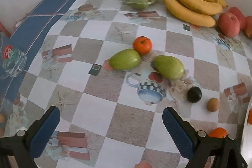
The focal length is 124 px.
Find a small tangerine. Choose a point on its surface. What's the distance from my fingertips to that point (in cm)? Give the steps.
Where the fingertips would meet: pixel (109, 103), depth ≈ 13.1 cm
Small tangerine: pixel (142, 45), depth ≈ 22.3 cm
Forward = object depth − fingertip depth = 22.3 − 13.1 = 9.2 cm
Right of the fingertips ≈ 6.0 cm
Down from the fingertips ≈ -8.2 cm
Total distance = √(forward² + right² + down²) = √(9.2² + 6.0² + (-8.2)²) = 13.7 cm
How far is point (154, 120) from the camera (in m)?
0.183
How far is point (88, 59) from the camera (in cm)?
26.2
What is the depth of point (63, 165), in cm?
16.6
